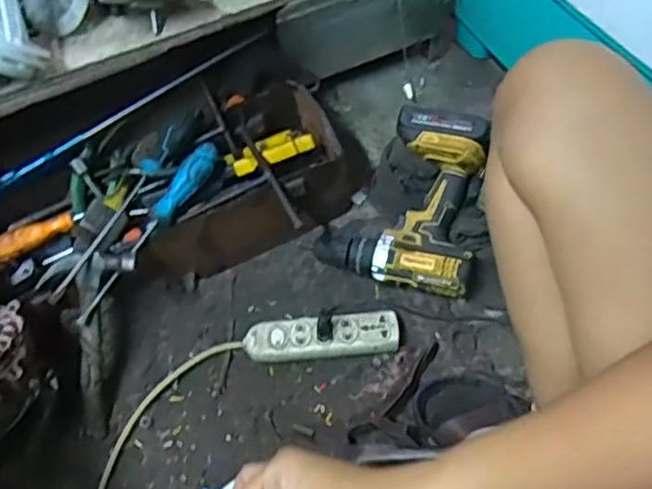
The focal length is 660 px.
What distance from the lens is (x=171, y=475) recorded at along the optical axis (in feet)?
2.373

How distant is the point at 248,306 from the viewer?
823mm

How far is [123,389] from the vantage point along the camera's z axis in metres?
0.772

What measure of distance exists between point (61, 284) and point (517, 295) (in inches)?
18.43

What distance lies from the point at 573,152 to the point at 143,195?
518 mm

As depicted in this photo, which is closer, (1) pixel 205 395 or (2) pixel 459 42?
(1) pixel 205 395

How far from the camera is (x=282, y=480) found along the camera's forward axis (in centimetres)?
37.4

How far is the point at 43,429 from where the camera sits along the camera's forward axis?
73.6cm

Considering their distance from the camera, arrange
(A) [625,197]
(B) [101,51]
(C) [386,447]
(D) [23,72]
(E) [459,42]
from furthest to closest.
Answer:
(E) [459,42], (B) [101,51], (D) [23,72], (C) [386,447], (A) [625,197]

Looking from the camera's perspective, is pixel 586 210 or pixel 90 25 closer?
pixel 586 210

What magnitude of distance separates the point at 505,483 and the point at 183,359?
1.709 ft

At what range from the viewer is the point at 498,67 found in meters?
1.015

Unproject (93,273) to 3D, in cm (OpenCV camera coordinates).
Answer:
(-25.2, 3.2, 72.1)

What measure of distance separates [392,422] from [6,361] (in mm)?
395

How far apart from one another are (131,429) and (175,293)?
168mm

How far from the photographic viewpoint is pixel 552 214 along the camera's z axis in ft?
1.679

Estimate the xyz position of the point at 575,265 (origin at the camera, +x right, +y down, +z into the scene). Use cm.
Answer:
(18.9, 1.6, 50.6)

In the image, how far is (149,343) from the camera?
79.3 cm

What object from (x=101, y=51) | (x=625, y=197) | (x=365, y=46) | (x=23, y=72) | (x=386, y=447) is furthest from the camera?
(x=365, y=46)

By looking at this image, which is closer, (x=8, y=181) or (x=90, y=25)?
(x=8, y=181)

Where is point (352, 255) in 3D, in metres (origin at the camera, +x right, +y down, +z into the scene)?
(0.032, 0.013, 0.814)

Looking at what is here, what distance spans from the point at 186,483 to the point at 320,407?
0.166 meters

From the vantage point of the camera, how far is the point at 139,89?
86.2cm
